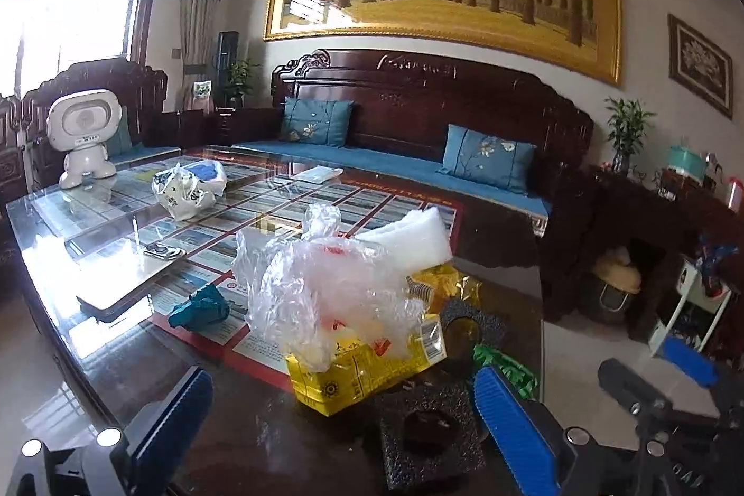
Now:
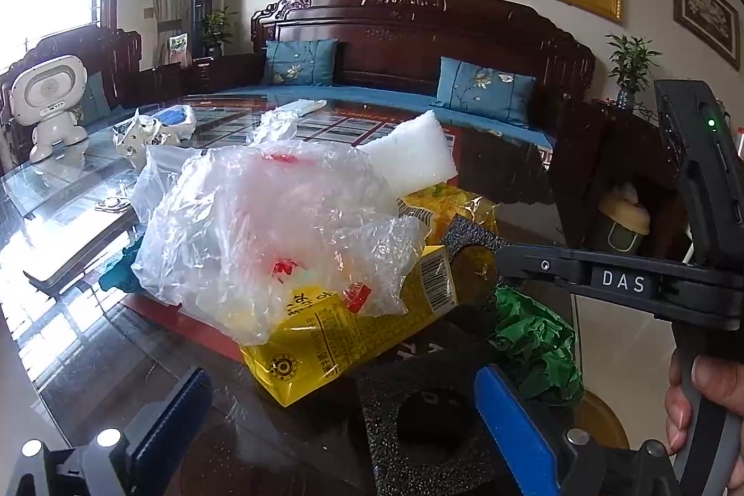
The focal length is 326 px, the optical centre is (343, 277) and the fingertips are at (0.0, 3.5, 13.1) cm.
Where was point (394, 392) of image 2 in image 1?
[401, 409]
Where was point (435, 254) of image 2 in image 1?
[432, 320]
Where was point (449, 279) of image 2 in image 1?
[441, 338]
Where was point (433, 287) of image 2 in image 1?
[428, 343]
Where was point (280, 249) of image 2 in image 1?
[336, 314]
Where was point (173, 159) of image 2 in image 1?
[255, 240]
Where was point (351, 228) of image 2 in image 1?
[381, 304]
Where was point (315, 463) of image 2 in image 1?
[340, 459]
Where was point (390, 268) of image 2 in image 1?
[403, 330]
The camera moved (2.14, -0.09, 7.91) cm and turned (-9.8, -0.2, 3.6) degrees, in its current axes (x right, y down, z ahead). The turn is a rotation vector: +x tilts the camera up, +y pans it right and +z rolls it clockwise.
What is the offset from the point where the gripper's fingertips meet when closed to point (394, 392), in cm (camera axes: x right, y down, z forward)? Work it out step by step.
In image 1: (401, 409)
Lens distortion: too large to triangulate
Depth by eye: about 13.8 cm
Right of the camera: about 2.3 cm
Down from the camera: about 5.1 cm
Offset = (right, down, depth) - fingertips = (2.3, 5.1, 13.8) - (0.0, 3.5, 13.1) = (2.3, 1.6, 0.7) cm
If I closed now, would that point be between the fingertips? maybe
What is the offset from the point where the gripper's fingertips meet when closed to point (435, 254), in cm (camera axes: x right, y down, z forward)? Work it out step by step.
In image 1: (432, 320)
Lens distortion: small
Without the rotation = (432, 320) rotated by (9.8, 0.2, -3.6) degrees = (433, 258)
Shift in y = 258 - 254 = 4 px, too small to triangulate
Depth by eye: about 17.9 cm
Right of the camera: about 5.2 cm
Down from the camera: about -1.3 cm
Offset = (right, down, depth) - fingertips = (5.2, -1.3, 17.9) - (0.0, 3.5, 13.1) = (5.2, -4.8, 4.8) cm
If I closed now, would that point be between the fingertips? no
